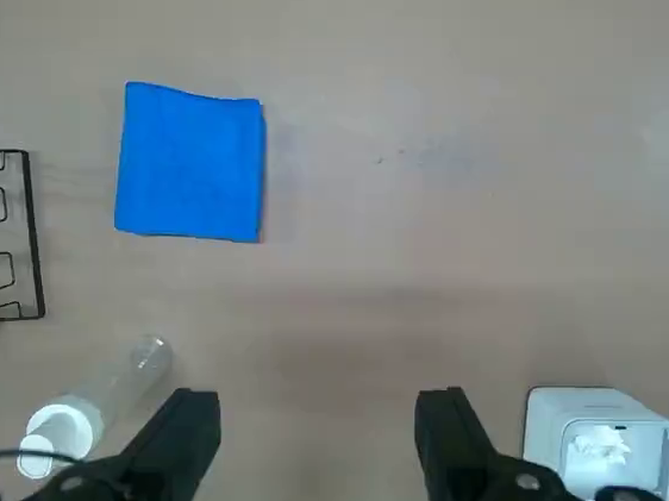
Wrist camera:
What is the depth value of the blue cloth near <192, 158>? Roughly 0.60 m.
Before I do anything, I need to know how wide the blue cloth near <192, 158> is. Roughly 0.18 m.
